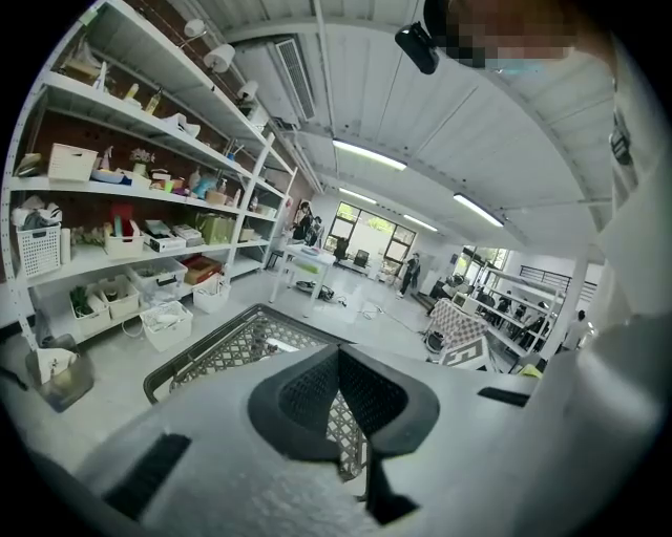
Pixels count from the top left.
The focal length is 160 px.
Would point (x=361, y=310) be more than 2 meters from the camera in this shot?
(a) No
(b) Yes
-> b
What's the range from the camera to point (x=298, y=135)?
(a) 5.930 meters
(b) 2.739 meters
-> b
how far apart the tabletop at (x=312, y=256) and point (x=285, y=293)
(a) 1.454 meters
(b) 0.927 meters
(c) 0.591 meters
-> b
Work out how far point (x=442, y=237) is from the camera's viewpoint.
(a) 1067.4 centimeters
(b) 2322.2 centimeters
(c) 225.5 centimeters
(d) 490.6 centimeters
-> d
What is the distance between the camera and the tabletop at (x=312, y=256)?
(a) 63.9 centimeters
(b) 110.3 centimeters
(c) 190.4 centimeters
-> c
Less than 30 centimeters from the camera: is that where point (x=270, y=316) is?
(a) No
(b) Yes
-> a
